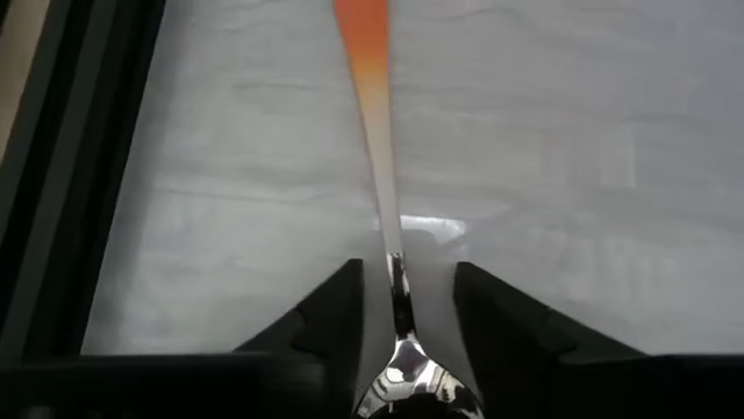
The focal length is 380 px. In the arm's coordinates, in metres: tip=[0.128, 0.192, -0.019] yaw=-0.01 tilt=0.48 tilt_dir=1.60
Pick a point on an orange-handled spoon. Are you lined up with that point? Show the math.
Orange-handled spoon: pixel (370, 93)
Spot straight below the gripper: (410, 278)
Offset right in the image ≈ -0.012 m
Offset up in the image ≈ 0.057 m
Image right, in the arm's axes = (cos(yaw), sin(yaw)) = (cos(-0.01), sin(-0.01)) = (1.000, -0.010)
Image up, in the arm's axes = (-sin(yaw), cos(yaw)) = (0.010, 1.000)
Move = offset right × image right + offset up × image up = -0.012 × (1.000, -0.010) + 0.057 × (0.010, 1.000) = (-0.011, 0.057) m
Target = tip + move = (0.128, 0.192) + (-0.011, 0.057) = (0.117, 0.249) m
Length of the move = √((-0.011)² + 0.057²) = 0.058 m
Lined up (within 0.02 m)? 0.058 ≥ 0.02, so no
